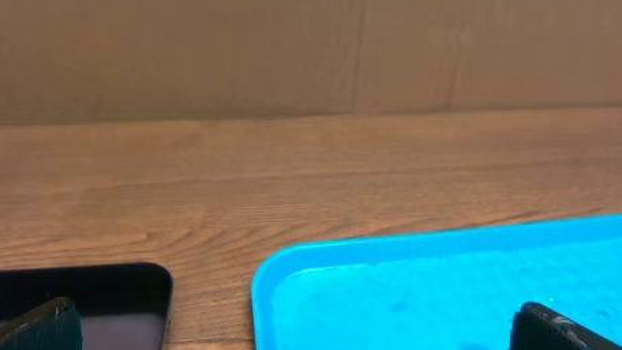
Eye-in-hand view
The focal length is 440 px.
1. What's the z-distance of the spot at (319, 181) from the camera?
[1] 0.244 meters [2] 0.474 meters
[2]
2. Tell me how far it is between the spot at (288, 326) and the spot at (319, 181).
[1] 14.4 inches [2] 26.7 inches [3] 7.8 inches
[3]
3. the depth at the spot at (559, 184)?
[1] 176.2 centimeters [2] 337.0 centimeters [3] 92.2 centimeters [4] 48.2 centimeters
[4]
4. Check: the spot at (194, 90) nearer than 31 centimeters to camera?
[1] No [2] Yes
[1]
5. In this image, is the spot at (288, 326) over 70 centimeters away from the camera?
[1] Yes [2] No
[2]
